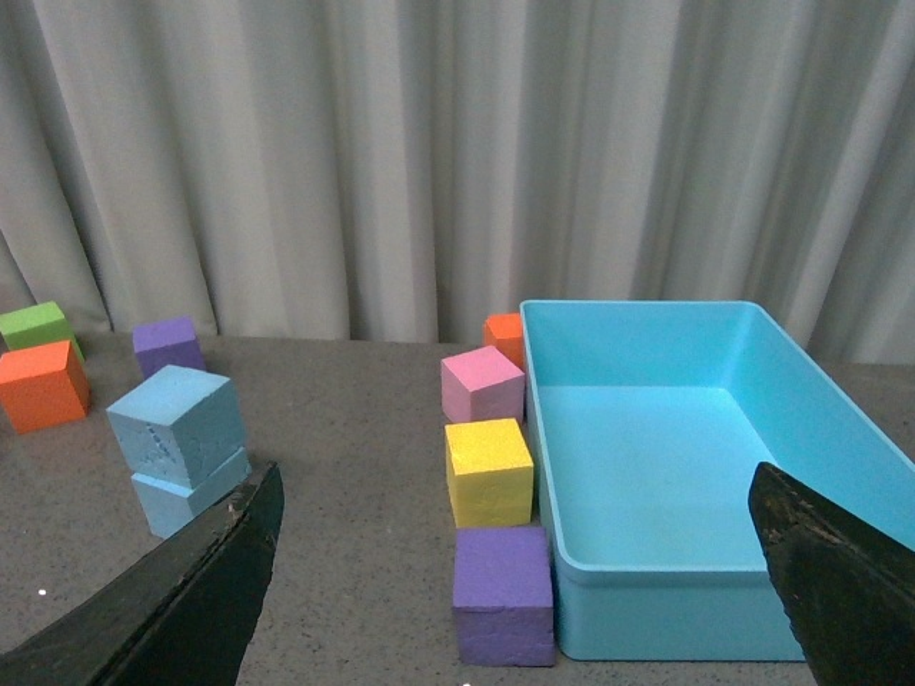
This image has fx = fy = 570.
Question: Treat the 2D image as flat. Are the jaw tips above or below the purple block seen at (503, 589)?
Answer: Above.

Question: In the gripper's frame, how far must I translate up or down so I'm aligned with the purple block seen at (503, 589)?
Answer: Down: 223 millimetres.

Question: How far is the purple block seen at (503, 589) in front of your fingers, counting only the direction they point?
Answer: 146 millimetres.

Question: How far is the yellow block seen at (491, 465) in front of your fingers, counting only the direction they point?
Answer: 250 millimetres.

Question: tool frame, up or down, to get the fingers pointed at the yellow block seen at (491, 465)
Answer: Down.

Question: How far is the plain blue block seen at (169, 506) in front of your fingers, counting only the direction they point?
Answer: 228 millimetres.

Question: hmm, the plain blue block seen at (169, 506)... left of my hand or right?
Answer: Left.

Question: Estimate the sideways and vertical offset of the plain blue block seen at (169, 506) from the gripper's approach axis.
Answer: Left: 223 millimetres, down: 241 millimetres.

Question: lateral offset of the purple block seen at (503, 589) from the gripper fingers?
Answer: Right: 19 millimetres.

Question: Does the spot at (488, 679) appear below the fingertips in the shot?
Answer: Yes.

